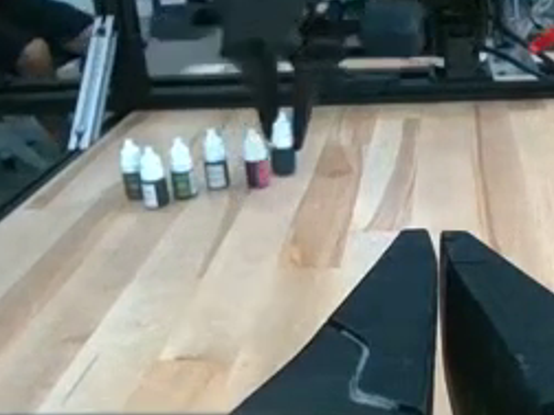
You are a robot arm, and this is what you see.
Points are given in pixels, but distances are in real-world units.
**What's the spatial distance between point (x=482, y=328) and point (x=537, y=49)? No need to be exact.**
742 mm

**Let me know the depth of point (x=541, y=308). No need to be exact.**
76 mm

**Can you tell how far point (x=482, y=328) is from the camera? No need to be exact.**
79 mm

